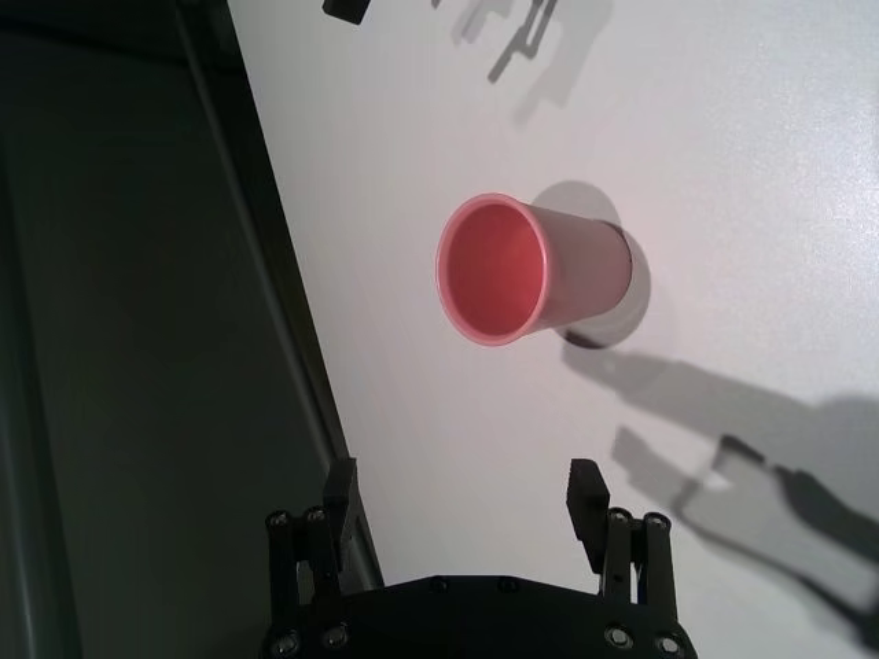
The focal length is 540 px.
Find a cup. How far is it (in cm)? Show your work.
Pixel: (523, 268)
Edge pixels: (437, 254), (616, 303)
Apparent size = sqrt((616 - 437)^2 + (303 - 254)^2) = 186 px
Physical size: about 9.4 cm
Distance = focal length * physical size / apparent size = 540 * 9.4 / 186 = 27.3 cm
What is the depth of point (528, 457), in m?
0.336
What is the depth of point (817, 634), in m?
0.224
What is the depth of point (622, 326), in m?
0.281
